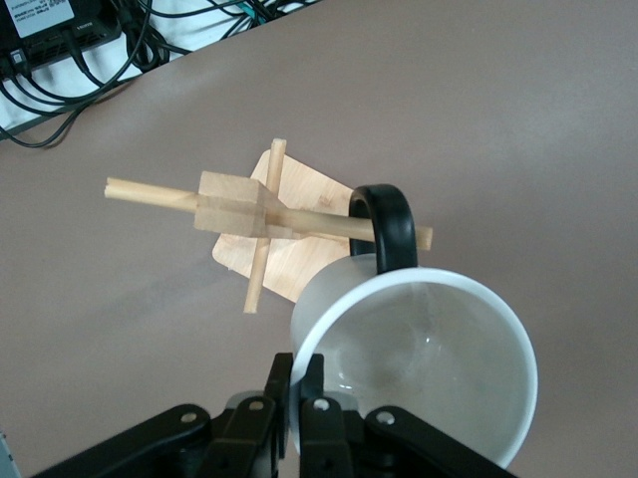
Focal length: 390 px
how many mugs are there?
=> there's just one mug.
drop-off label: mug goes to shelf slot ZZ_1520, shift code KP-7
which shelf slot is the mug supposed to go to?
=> slot ZZ_1520
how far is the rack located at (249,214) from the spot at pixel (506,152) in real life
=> around 17 inches
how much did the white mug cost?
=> can't tell from the photo
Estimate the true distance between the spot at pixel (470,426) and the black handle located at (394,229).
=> around 4 inches
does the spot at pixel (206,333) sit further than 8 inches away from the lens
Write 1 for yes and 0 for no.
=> 1
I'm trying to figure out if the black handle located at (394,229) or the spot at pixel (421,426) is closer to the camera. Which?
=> the spot at pixel (421,426)
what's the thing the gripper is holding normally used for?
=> it's normally used for drinking things like coffee or tea.
